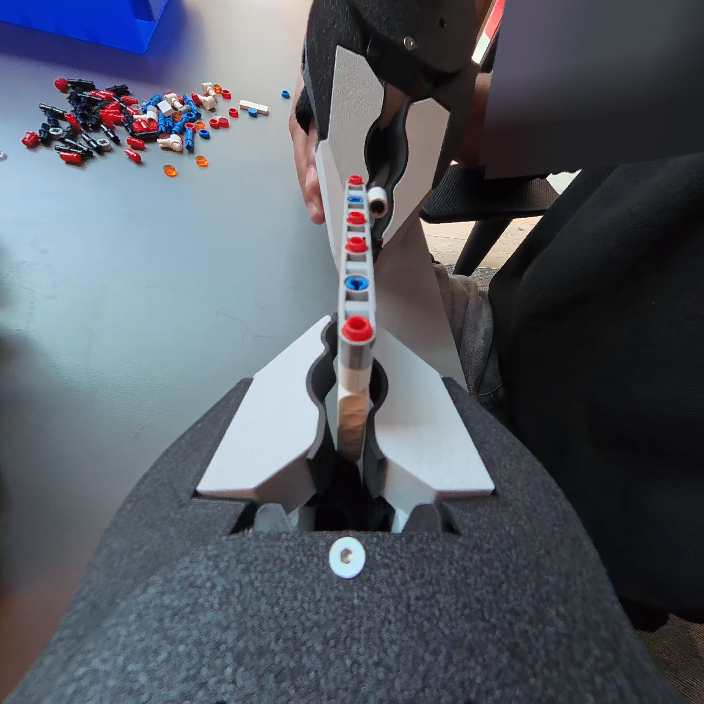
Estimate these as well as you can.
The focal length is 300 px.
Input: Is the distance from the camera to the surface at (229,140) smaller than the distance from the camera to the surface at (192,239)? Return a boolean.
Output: false
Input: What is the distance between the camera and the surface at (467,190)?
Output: 14.3 inches
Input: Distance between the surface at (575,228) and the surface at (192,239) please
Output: 12.2 inches
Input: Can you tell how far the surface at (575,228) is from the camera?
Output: 10.2 inches
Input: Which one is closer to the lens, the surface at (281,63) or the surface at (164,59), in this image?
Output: the surface at (164,59)
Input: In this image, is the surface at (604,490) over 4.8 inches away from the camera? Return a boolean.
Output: true
